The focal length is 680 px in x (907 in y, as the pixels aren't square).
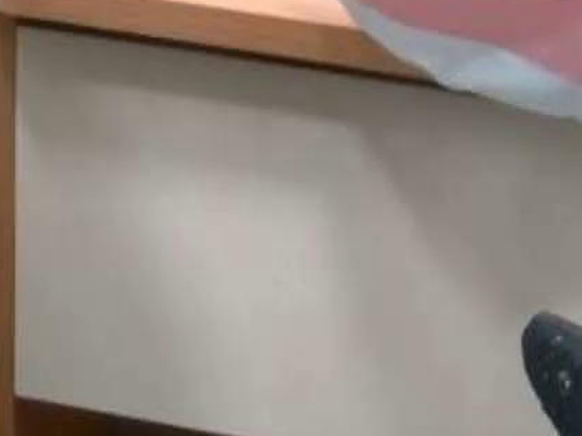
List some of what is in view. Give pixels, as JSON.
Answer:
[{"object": "bag", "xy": [496, 18]}]

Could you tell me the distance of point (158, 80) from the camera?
322mm

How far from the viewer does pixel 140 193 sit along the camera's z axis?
1.094 feet

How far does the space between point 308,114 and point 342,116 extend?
0.016 meters

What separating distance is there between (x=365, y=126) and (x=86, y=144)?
135mm

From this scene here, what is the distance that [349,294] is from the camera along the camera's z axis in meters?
0.346

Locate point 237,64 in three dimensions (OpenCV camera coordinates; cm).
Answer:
(-2.6, -5.3, 32.1)

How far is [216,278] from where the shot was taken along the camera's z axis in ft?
1.126

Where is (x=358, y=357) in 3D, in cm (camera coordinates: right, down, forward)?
(3.5, 5.5, 35.4)

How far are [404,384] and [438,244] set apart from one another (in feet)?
0.192

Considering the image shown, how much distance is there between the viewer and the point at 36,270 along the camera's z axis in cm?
34.1

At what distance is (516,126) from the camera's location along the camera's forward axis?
33.0 centimetres

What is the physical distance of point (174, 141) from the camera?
1.077ft

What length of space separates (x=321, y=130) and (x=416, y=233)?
0.199 ft

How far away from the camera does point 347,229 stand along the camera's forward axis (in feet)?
1.114
